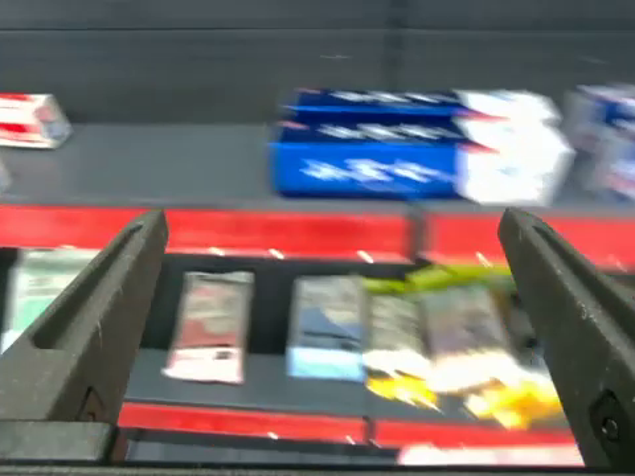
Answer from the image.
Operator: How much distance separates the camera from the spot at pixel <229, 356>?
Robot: 706 millimetres
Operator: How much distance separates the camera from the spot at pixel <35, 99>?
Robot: 424 millimetres
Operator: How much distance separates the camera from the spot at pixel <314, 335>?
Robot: 729 millimetres
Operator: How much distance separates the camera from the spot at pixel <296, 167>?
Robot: 357 millimetres
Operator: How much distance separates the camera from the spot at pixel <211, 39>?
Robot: 576 millimetres
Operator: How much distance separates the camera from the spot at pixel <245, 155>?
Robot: 437 millimetres
